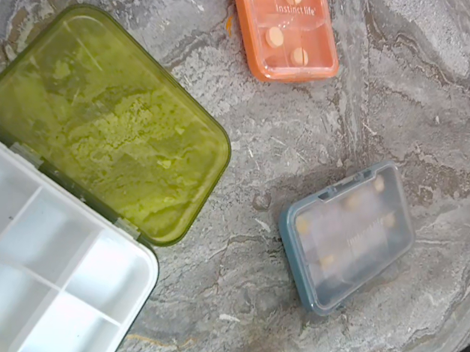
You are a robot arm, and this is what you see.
Am I right that the blue-grey pillbox is wider than 150 millimeters?
no

How far does the camera sit from the blue-grey pillbox, in millimeters?
259 millimeters

